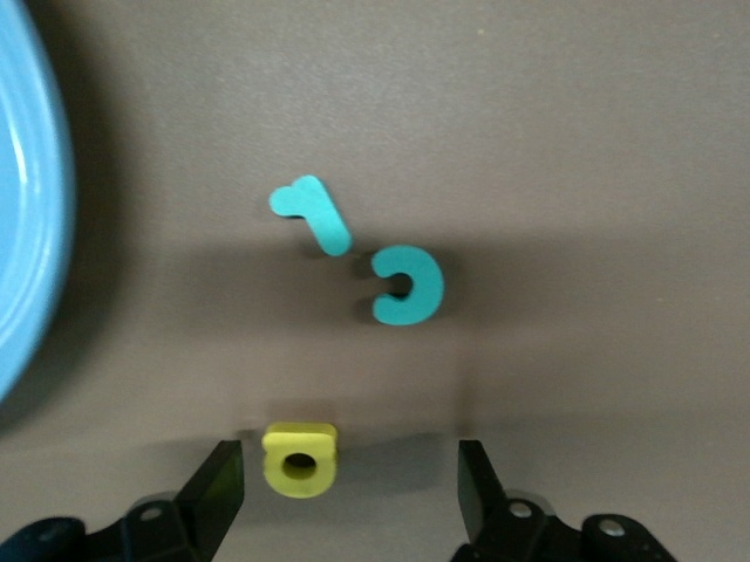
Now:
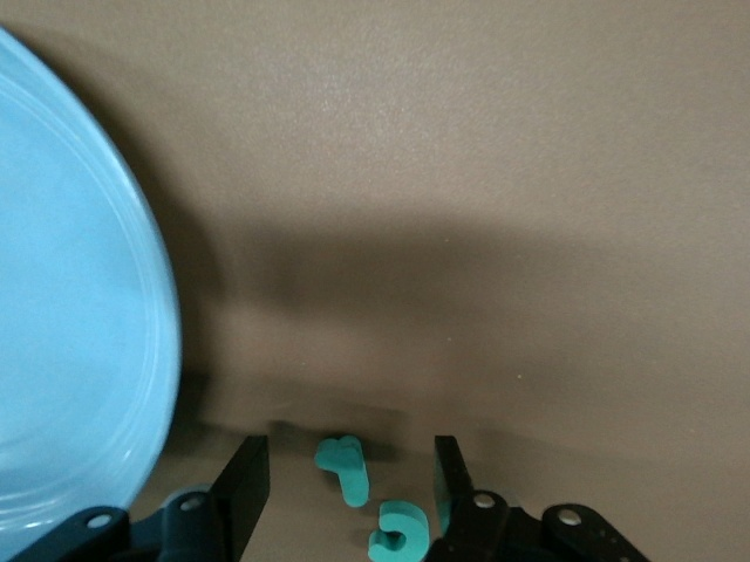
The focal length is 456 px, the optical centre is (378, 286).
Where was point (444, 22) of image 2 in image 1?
out of view
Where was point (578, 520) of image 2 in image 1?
on the gripper
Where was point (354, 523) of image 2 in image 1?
[350, 291]
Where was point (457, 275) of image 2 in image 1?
out of view
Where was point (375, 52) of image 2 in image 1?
out of view
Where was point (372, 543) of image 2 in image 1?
[375, 301]
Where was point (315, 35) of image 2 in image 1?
out of view
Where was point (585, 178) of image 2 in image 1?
out of view
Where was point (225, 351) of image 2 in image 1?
[130, 108]
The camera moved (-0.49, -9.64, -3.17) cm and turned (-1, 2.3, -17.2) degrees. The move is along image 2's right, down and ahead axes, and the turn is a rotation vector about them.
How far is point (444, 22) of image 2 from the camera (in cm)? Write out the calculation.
Same point in image 1: out of view, so can't triangulate
Estimated depth ≈ 13.4 cm
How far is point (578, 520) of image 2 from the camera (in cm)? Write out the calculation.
Same point in image 1: it moves with the camera, so can't triangulate
Estimated depth ≈ 10.2 cm
